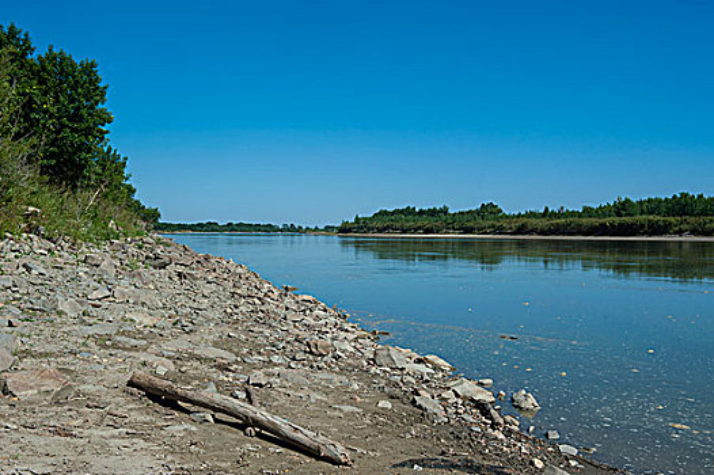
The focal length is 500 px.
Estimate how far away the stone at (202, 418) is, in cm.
527.0
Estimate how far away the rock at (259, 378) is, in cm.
687.7
